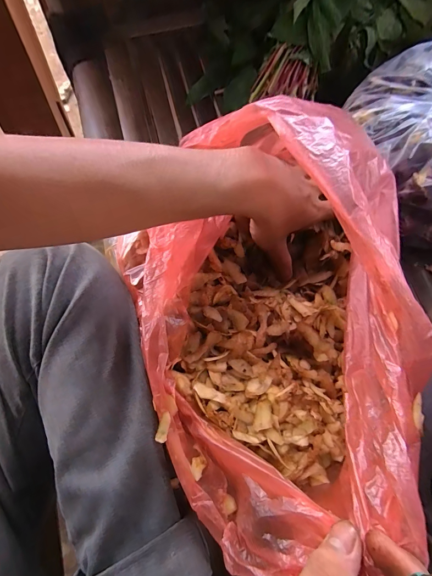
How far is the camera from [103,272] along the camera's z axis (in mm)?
301

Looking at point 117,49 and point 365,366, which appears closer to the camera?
point 365,366

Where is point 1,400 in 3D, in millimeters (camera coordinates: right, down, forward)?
(-209, 110, 273)

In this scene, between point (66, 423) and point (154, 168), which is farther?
point (66, 423)

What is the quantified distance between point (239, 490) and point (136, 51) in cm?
59.8

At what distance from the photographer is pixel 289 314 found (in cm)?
32.4

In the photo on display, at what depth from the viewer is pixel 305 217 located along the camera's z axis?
313 mm

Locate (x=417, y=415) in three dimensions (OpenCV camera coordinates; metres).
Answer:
(0.115, 0.076, 0.179)

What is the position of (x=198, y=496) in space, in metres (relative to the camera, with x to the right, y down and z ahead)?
(-0.014, 0.160, 0.214)

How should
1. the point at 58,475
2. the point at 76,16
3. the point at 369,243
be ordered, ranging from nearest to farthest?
the point at 369,243 → the point at 58,475 → the point at 76,16

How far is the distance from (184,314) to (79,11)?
49.3 centimetres

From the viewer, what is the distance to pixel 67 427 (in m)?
0.24

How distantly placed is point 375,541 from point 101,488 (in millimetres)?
192

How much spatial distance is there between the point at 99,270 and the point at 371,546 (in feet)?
0.93

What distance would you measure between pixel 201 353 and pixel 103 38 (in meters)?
0.51

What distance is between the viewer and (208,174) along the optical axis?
9.39 inches

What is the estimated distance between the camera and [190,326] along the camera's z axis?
0.29m

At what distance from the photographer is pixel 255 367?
279mm

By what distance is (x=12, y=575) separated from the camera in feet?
0.80

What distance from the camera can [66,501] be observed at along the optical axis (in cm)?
23.3

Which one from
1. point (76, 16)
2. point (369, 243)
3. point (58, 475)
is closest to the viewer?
point (369, 243)

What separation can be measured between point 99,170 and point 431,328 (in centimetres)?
22.7

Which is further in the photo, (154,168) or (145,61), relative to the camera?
(145,61)
